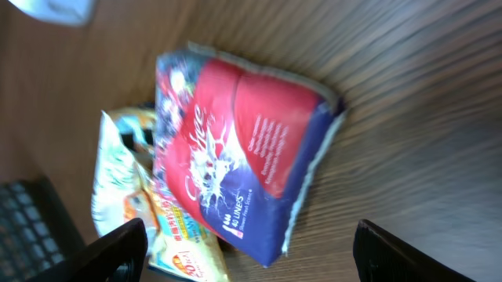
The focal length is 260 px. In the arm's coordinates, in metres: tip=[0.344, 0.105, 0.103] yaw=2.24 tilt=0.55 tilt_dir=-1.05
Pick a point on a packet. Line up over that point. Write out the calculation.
Packet: at (249, 118)
Going straight down, the gripper lands at: (308, 167)
Offset right in the image ~ -0.034 m
Offset up in the image ~ 0.026 m
Image right, in the arm's axes = (cos(yaw), sin(yaw)) = (cos(2.24), sin(2.24)) = (-0.620, 0.784)
Image up, in the arm's axes = (-sin(yaw), cos(yaw)) = (-0.784, -0.620)
Move = offset right * image right + offset up * image up = -0.034 * (-0.620, 0.784) + 0.026 * (-0.784, -0.620) = (0.001, -0.043) m
Target = tip + move = (0.344, 0.105) + (0.001, -0.043) = (0.345, 0.062) m
Distance to move = sqrt(0.001**2 + (-0.043)**2) = 0.043 m
Already lined up (within 0.02 m)? 0.043 >= 0.02, so no
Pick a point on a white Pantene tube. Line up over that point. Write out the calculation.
White Pantene tube: at (63, 12)
Going straight down, the gripper lands at: (308, 167)
Offset right in the image ~ -0.293 m
Offset up in the image ~ 0.102 m
Image right, in the arm's axes = (cos(yaw), sin(yaw)) = (cos(2.24), sin(2.24)) = (-0.620, 0.784)
Image up, in the arm's axes = (-sin(yaw), cos(yaw)) = (-0.784, -0.620)
Move = offset right * image right + offset up * image up = -0.293 * (-0.620, 0.784) + 0.102 * (-0.784, -0.620) = (0.102, -0.293) m
Target = tip + move = (0.344, 0.105) + (0.102, -0.293) = (0.446, -0.188) m
Distance to move = sqrt(0.102**2 + (-0.293)**2) = 0.310 m
Already lined up (within 0.02 m)? 0.310 >= 0.02, so no
